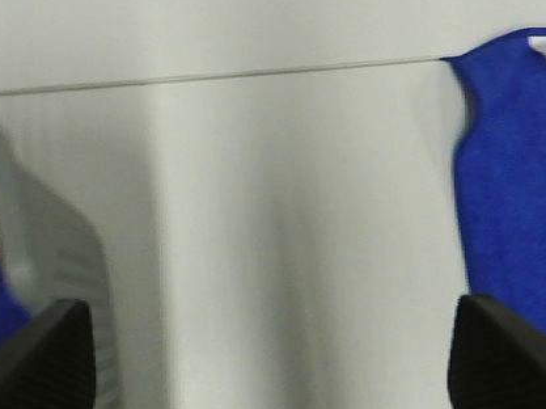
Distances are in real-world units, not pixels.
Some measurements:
[INFO] the spot at pixel (385,290) to the spot at pixel (544,211) straight line: 11.4 cm
[INFO] the spot at pixel (36,33) to the spot at pixel (77,365) straight line: 35.6 cm
[INFO] the spot at pixel (11,345) to the spot at pixel (59,126) straight line: 33.1 cm
[INFO] the spot at pixel (36,33) distance to camera: 41.6 cm
